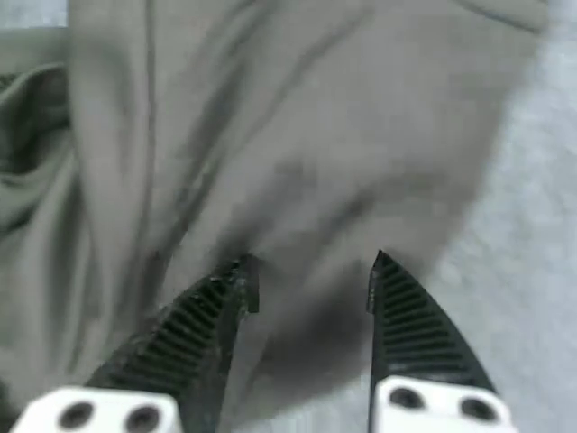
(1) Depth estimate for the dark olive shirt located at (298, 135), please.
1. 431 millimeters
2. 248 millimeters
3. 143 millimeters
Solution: 3
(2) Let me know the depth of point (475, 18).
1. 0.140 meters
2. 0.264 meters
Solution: 1
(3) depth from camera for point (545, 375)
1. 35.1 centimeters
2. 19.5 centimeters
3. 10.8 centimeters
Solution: 2
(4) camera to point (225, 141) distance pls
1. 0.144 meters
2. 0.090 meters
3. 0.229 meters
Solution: 1
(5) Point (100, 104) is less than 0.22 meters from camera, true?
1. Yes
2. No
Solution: 1
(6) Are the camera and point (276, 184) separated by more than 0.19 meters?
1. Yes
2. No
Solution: 2
